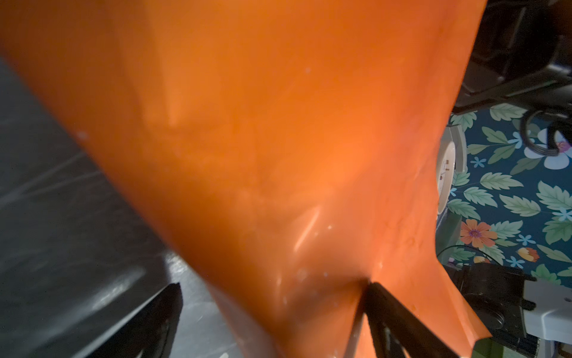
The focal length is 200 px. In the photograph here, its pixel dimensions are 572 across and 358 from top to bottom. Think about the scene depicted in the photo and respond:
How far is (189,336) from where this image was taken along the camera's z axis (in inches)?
4.27

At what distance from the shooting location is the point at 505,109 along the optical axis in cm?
46.1

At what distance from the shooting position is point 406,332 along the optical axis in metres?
0.07

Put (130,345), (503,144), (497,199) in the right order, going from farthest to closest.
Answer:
(497,199) > (503,144) > (130,345)

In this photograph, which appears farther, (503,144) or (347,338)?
(503,144)

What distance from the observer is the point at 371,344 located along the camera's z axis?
94 millimetres

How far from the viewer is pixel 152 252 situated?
0.09 metres

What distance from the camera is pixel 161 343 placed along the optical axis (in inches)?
3.21

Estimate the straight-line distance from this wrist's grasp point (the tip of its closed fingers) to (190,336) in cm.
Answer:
5.5

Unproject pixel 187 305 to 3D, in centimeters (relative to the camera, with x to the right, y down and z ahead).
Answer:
(-4.6, 6.1, 10.5)

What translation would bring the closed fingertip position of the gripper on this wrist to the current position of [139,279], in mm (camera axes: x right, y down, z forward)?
(-59, -10, -6)

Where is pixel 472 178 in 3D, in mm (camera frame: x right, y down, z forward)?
(545, -6, 551)

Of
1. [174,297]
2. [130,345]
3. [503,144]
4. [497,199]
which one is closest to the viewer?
[130,345]

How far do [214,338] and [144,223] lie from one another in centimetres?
8.0

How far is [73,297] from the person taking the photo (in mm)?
74

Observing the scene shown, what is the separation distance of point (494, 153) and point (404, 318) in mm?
671

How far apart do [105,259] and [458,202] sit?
80.5 centimetres

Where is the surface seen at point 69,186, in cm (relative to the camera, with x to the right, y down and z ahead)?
(-7.2, 0.2, 6.9)

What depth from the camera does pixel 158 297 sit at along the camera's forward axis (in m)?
0.08

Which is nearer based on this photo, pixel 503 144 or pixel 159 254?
pixel 159 254

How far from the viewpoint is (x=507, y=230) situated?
54.8 cm

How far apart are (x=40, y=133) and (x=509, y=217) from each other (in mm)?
853

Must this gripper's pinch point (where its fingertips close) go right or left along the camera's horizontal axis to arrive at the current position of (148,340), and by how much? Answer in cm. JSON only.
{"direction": "left", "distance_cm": 4.5}

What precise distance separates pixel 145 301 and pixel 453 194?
0.78 meters

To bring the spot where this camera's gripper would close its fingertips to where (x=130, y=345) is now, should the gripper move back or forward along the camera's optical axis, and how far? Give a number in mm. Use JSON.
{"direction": "back", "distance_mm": 31}

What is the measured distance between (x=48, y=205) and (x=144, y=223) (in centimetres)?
2.9

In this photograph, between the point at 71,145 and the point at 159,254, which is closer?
the point at 71,145
